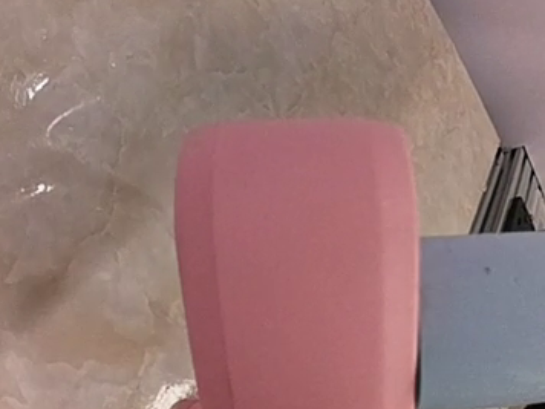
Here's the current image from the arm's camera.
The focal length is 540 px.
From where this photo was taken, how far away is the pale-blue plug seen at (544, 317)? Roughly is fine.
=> Roughly 7 cm.
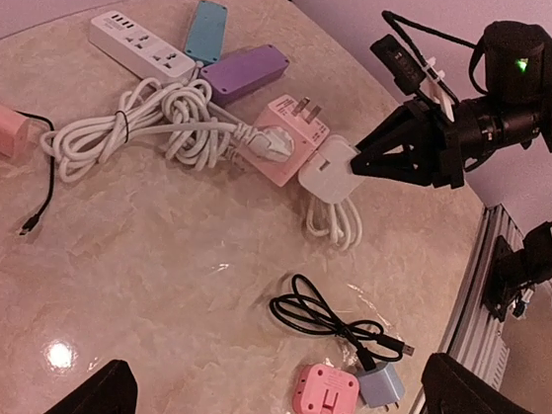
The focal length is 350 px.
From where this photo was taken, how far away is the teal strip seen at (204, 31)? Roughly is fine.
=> Roughly 47 cm.
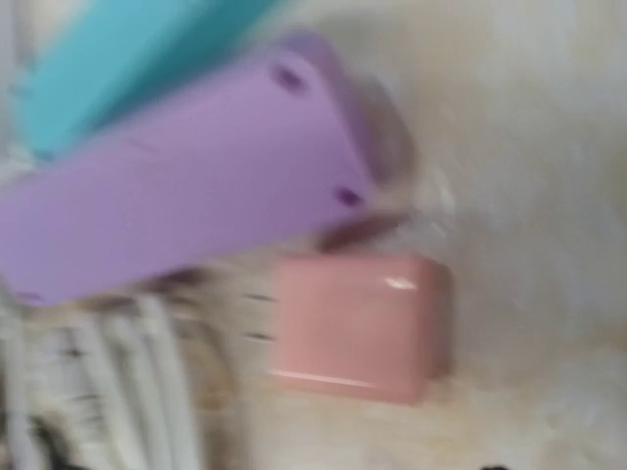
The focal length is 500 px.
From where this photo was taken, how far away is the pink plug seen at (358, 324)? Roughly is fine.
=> Roughly 13 cm.
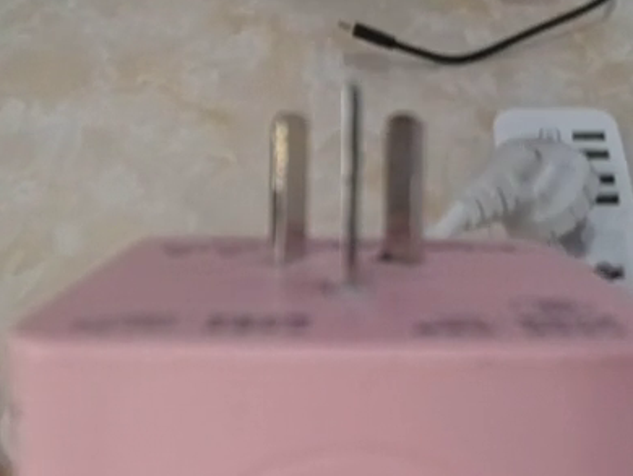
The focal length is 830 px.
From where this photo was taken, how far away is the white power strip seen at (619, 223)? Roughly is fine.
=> Roughly 30 cm.
